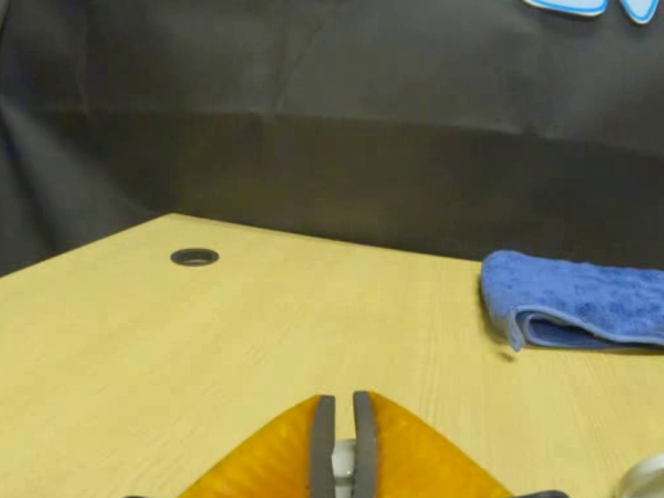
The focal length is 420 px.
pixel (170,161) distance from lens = 612 millimetres
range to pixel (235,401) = 250 millimetres
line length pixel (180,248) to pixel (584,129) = 566 millimetres
